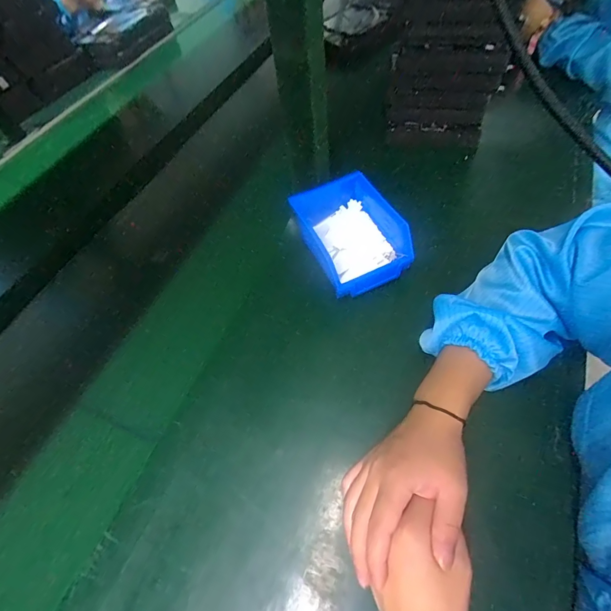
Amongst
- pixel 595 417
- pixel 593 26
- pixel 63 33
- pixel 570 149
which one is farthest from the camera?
pixel 63 33

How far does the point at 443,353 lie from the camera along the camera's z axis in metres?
0.37

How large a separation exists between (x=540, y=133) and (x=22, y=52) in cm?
110.7

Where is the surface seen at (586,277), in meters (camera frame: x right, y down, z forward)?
(0.244, -0.025, 0.317)

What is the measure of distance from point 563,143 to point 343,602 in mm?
883

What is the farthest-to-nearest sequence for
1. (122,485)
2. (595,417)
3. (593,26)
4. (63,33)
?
(63,33) > (593,26) > (122,485) > (595,417)

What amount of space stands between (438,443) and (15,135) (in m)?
0.97

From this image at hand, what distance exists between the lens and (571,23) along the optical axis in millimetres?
614

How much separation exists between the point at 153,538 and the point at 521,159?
2.963 ft

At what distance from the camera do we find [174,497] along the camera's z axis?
35.8 centimetres

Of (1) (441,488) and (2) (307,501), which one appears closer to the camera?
(1) (441,488)

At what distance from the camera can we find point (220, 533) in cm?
33.9

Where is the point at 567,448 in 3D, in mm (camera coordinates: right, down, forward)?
(249, 135, 345)

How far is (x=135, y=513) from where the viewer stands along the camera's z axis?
35.5cm

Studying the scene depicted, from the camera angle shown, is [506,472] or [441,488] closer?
[441,488]

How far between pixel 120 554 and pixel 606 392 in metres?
0.44

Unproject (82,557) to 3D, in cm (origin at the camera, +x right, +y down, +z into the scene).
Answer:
(-20.8, 23.5, 34.0)

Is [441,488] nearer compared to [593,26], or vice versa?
[441,488]

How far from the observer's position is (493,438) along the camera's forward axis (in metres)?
0.37

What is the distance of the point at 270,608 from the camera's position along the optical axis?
30.6 cm

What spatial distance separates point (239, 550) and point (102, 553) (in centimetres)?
13.0

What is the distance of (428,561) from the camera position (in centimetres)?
26.5

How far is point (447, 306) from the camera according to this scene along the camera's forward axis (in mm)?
361
